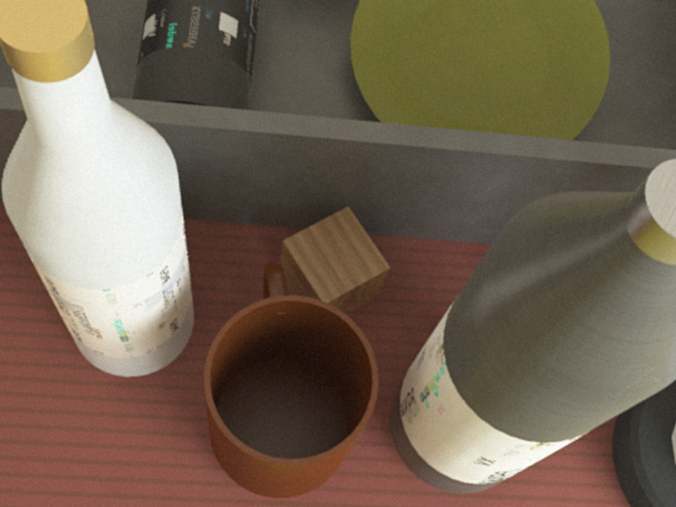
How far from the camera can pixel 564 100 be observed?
63.8 cm

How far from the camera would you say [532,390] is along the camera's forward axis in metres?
0.343

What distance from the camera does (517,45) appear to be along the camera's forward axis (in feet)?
2.151

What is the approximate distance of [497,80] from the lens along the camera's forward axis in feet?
2.126

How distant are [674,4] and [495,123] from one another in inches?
7.97

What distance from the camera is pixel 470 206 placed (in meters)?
0.560

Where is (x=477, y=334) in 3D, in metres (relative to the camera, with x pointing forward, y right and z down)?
(0.359, 0.057, 0.033)

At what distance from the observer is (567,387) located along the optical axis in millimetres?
327

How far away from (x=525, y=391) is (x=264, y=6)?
16.50 inches

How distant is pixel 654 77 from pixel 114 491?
1.612 feet

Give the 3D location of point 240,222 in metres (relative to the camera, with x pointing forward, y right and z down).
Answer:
(0.595, -0.065, -0.021)

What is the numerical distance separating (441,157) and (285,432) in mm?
191

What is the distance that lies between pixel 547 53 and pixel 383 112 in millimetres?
136

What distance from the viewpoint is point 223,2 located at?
1.885 ft

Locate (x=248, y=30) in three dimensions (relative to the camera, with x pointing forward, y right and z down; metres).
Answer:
(0.588, -0.059, -0.148)

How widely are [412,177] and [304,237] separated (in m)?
0.076

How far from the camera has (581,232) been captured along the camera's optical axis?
30.8 cm

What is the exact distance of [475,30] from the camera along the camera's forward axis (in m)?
0.658
